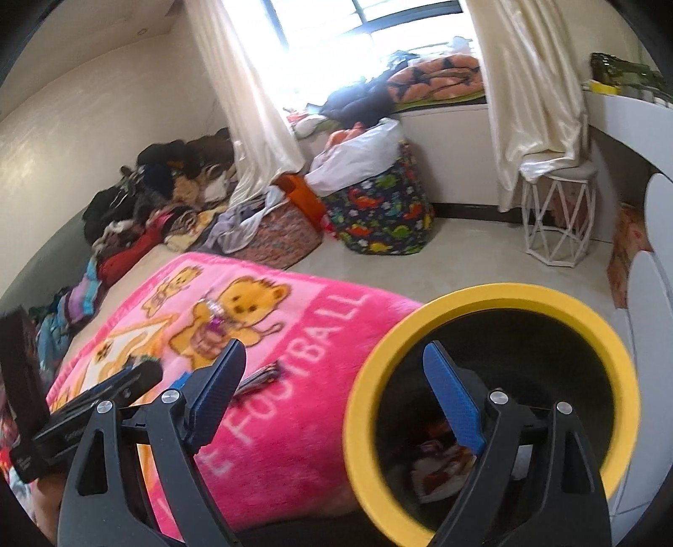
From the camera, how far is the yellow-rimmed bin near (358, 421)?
About 18.0 centimetres
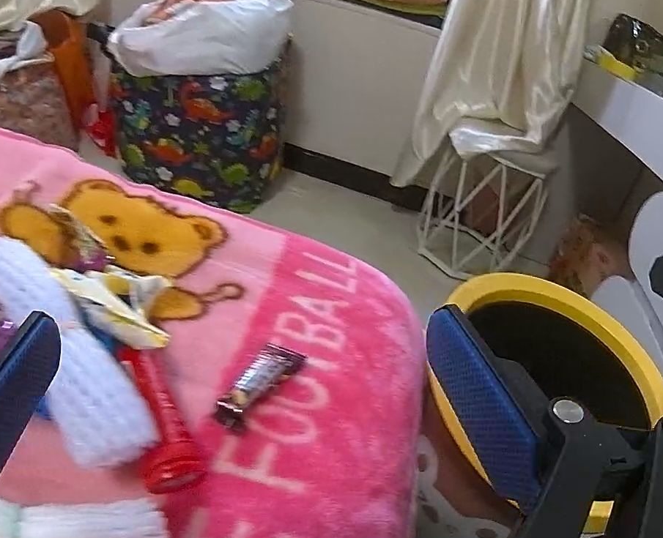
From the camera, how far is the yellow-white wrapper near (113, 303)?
About 22.7 centimetres
